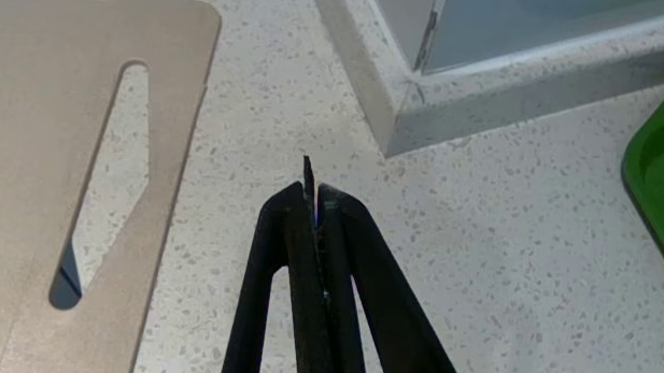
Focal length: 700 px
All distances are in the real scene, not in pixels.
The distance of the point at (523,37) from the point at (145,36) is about 22 cm.
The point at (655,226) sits 39 cm from the camera.
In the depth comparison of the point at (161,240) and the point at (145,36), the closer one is the point at (161,240).
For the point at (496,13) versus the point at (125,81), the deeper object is the point at (125,81).
